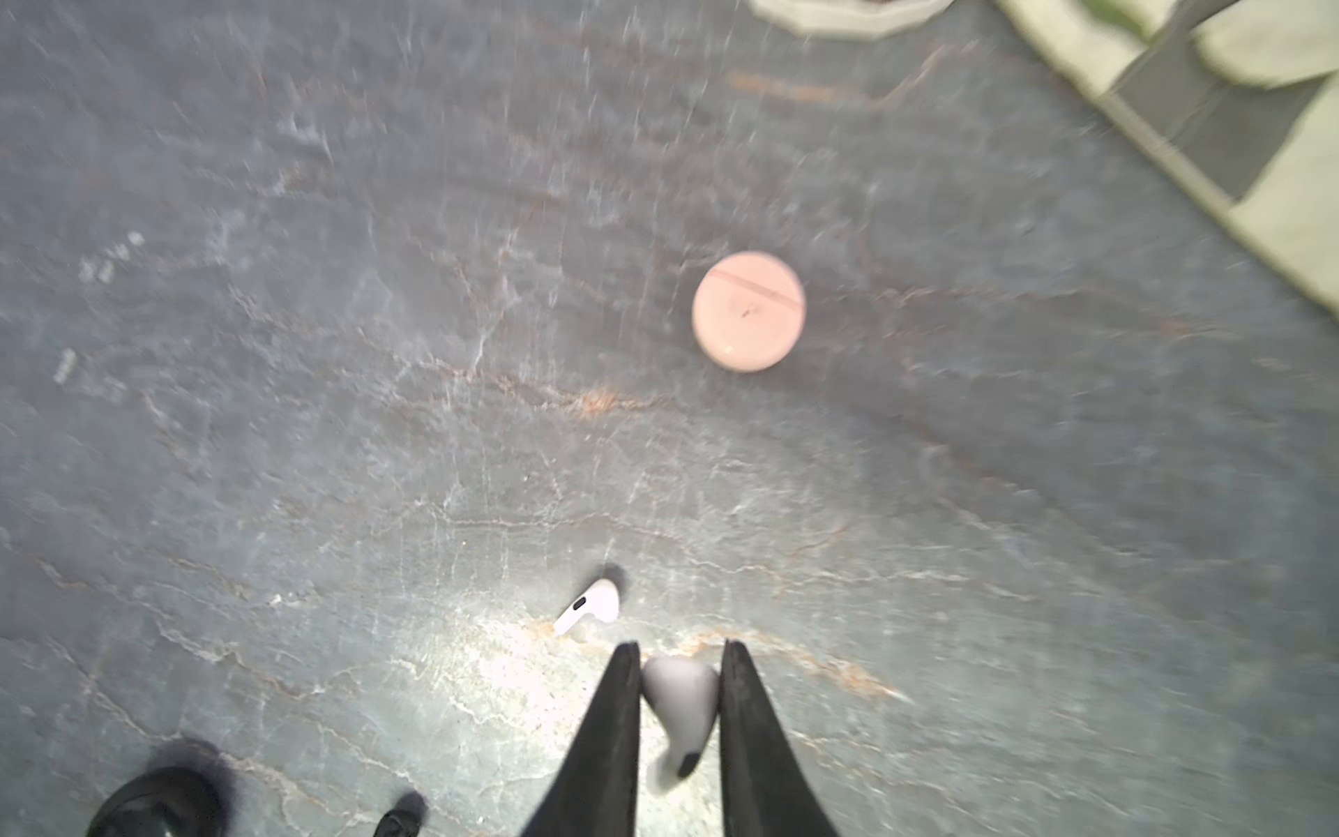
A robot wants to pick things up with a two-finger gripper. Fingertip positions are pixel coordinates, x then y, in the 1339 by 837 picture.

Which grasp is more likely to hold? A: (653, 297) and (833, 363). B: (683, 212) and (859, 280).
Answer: A

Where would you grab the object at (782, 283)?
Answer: [[675, 292], [816, 347]]

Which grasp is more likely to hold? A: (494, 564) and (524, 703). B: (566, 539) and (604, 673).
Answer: B

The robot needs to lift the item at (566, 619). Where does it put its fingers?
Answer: [[580, 559], [598, 647]]

